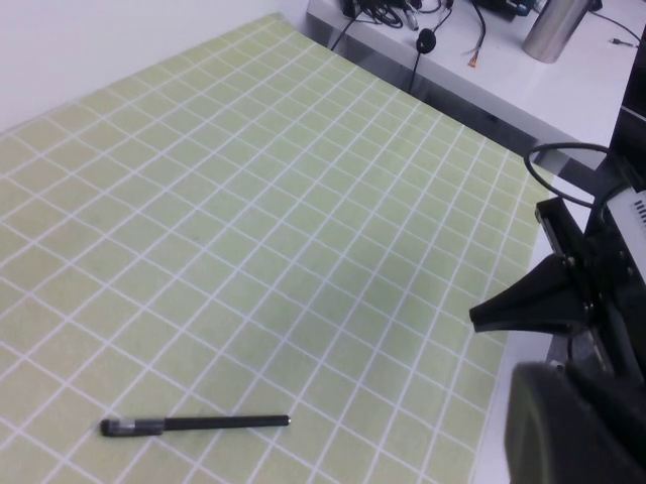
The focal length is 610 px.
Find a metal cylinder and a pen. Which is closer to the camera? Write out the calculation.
Metal cylinder: pixel (554, 20), depth: about 100.2 cm
Pen: pixel (194, 425), depth: about 47.7 cm
Compare the depths: 47.7 < 100.2
Closer: pen
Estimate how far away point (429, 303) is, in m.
0.662
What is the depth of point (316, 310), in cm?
60.1
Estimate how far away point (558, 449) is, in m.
0.080
